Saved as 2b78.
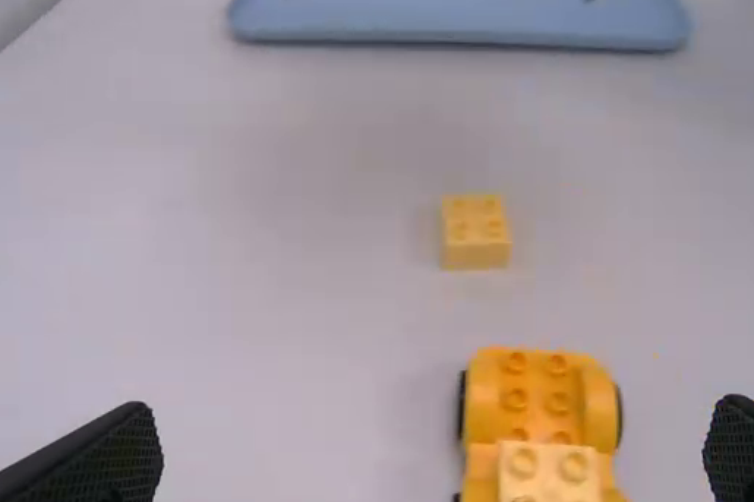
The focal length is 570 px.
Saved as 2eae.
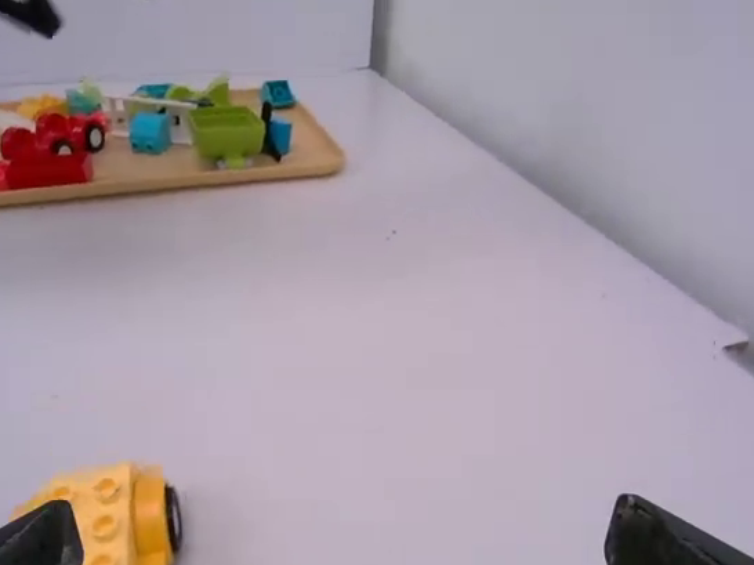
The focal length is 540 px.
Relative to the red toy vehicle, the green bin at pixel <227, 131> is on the right in the image.
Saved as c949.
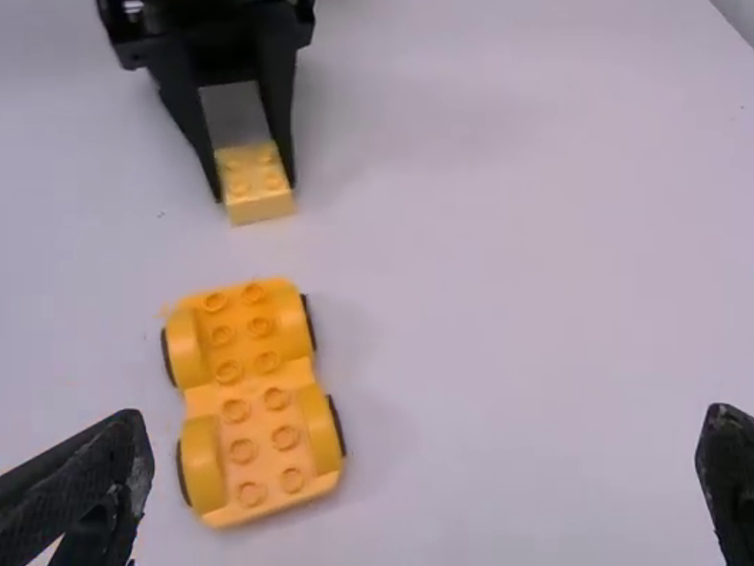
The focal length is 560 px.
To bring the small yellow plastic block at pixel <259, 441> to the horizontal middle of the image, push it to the right.
